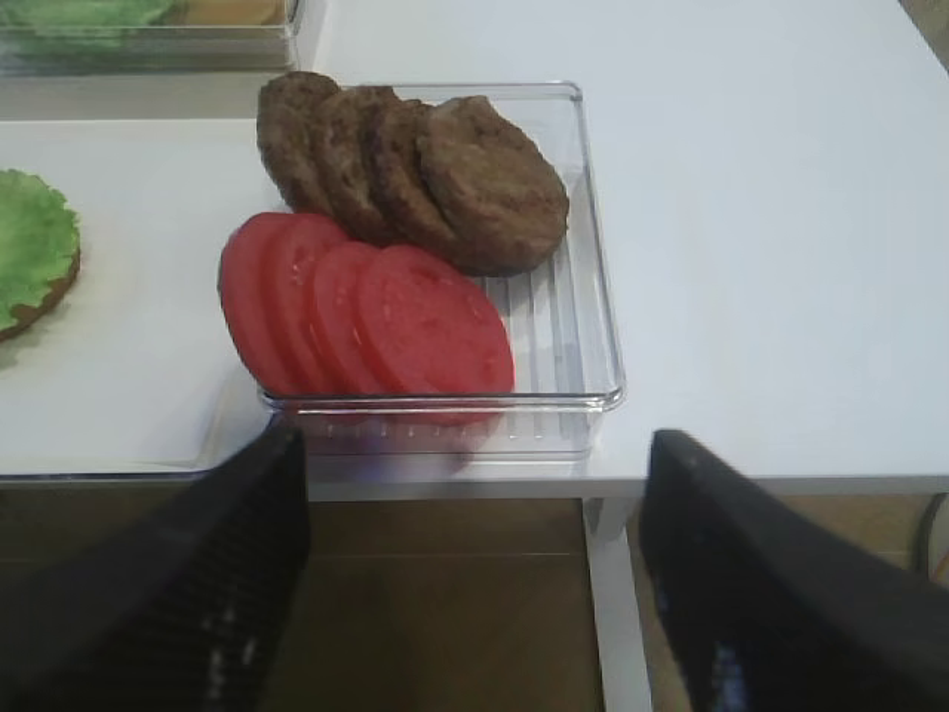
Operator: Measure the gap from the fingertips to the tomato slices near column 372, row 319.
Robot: 0.159 m
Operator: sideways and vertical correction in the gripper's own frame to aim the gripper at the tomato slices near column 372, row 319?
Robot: 0.039 m left, 0.027 m down
